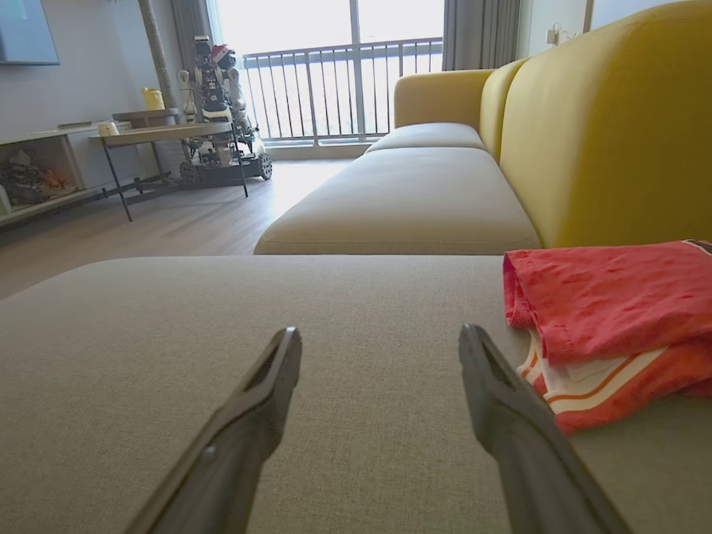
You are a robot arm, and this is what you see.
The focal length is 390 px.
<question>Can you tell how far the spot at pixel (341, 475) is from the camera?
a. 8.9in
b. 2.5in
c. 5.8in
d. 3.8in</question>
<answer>a. 8.9in</answer>
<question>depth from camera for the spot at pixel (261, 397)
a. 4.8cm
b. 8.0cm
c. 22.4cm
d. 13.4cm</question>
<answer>b. 8.0cm</answer>
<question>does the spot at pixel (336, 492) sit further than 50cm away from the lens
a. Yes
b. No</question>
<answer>b. No</answer>
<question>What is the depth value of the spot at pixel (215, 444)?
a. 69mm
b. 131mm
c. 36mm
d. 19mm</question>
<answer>a. 69mm</answer>
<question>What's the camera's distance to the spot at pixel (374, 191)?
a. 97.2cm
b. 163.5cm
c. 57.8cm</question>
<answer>a. 97.2cm</answer>
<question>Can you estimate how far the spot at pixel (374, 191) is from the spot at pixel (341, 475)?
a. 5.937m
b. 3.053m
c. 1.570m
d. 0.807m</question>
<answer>d. 0.807m</answer>
